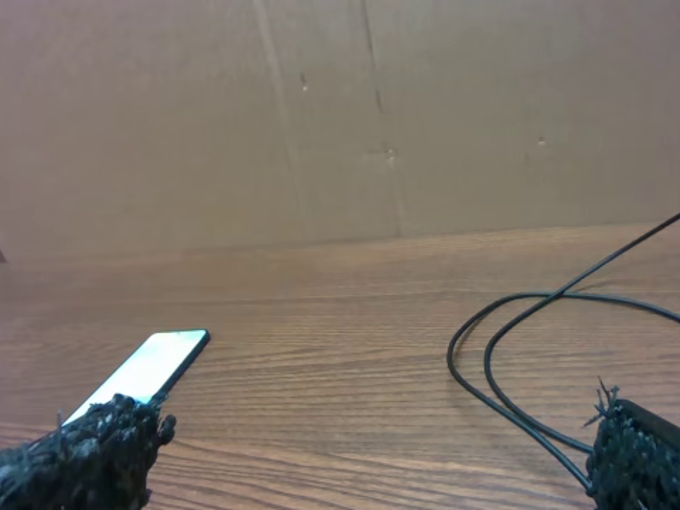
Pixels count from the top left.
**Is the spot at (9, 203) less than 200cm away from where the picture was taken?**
Yes

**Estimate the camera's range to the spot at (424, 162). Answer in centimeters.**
59.6cm

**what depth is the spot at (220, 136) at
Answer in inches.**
26.9in

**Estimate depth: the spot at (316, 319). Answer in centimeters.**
50.0cm

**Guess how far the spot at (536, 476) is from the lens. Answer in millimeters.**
272mm

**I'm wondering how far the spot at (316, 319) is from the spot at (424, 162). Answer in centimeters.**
25.3cm

